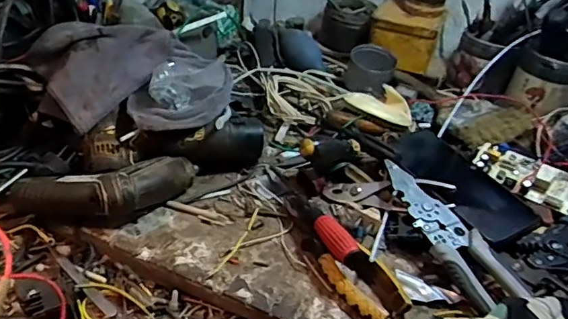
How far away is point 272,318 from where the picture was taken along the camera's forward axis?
43.4 centimetres

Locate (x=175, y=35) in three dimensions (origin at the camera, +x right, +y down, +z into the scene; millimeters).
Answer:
(-135, -152, 636)

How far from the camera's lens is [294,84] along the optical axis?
74.8 cm

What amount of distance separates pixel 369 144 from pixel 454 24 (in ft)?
1.325

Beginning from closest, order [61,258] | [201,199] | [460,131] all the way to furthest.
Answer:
[61,258]
[201,199]
[460,131]

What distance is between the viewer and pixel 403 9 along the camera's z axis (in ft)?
2.768

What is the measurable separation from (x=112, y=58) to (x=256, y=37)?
0.310 metres

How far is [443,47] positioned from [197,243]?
609mm

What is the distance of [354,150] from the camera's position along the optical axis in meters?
0.583

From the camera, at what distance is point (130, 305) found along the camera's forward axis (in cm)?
44.7

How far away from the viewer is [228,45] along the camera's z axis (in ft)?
2.684

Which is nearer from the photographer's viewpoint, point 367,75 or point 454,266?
point 454,266

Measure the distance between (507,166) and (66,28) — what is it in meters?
0.525

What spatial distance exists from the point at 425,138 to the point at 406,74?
18.6 cm

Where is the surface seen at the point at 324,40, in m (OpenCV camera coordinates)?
(0.063, -0.194, 0.868)

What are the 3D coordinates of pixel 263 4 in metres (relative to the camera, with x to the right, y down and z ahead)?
(-0.039, -0.275, 0.933)

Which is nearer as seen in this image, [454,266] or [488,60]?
[454,266]

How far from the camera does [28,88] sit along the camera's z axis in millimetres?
641

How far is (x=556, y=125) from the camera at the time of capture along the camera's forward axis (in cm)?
71.0

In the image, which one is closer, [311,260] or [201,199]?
[311,260]

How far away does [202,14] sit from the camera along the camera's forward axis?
787 mm

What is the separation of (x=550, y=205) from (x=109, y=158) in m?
0.468

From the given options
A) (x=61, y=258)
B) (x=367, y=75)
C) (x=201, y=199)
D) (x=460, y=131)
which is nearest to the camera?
(x=61, y=258)
